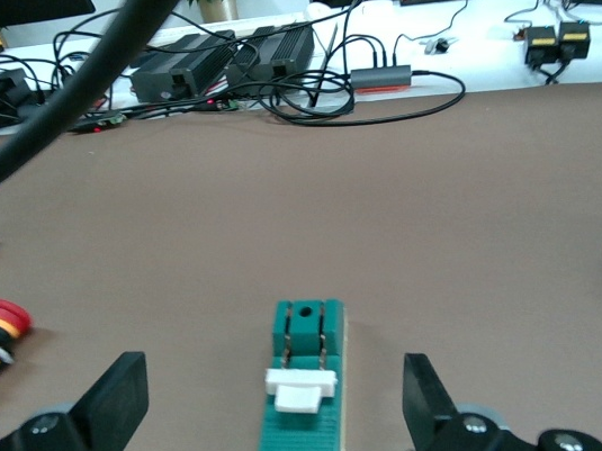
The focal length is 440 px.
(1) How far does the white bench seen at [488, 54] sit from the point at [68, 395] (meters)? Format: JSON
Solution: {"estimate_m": 0.788}
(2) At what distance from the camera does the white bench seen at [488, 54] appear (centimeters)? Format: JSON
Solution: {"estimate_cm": 75.4}
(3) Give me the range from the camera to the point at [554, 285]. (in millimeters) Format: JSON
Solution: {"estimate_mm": 327}
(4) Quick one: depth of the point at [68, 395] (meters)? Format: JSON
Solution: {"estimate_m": 0.319}
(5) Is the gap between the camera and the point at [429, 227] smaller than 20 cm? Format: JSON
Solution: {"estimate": false}
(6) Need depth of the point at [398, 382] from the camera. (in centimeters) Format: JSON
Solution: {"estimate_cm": 28.4}
